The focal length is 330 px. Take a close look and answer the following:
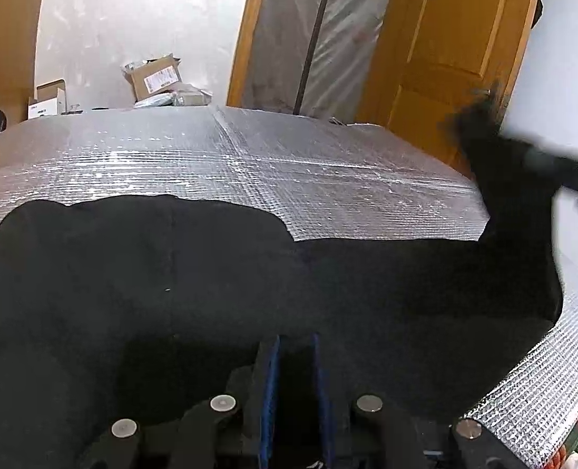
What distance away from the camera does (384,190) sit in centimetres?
41.4

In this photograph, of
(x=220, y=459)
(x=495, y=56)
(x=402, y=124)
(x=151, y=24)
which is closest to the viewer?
(x=220, y=459)

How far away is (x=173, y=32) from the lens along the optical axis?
3.766 feet

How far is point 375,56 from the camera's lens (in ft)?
5.50

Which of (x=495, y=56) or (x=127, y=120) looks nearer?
(x=127, y=120)

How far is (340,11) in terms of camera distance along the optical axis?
1513 millimetres

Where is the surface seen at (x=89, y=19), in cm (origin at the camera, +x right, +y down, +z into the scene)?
(-86.2, -94.5, 97.0)

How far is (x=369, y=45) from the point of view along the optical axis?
1.67m

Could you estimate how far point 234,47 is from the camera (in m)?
1.27

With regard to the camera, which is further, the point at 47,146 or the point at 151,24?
the point at 151,24

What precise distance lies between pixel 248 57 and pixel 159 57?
401 millimetres

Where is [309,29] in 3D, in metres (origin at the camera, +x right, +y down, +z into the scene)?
(0.105, -1.145, 1.537)

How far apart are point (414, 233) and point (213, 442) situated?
1.016 feet

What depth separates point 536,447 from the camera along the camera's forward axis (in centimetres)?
12.6

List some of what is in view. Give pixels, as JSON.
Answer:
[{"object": "black garment", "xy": [144, 297]}]

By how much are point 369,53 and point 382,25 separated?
8.28 inches

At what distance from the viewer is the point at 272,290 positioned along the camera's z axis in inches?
6.54

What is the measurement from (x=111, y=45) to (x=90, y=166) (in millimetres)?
1202
